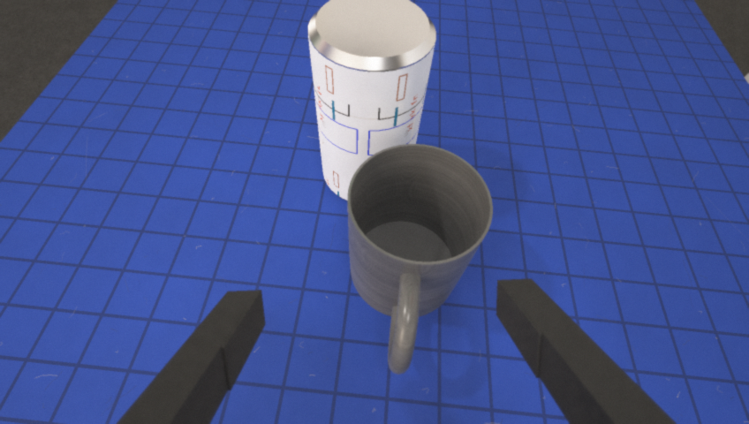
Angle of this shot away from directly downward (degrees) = 33
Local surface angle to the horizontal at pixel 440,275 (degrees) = 90
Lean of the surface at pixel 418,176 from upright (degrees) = 0
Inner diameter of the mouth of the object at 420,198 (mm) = 69
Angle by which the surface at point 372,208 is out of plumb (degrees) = 1
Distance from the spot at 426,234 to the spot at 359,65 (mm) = 128
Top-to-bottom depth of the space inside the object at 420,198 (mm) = 77
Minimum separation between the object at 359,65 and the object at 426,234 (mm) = 14
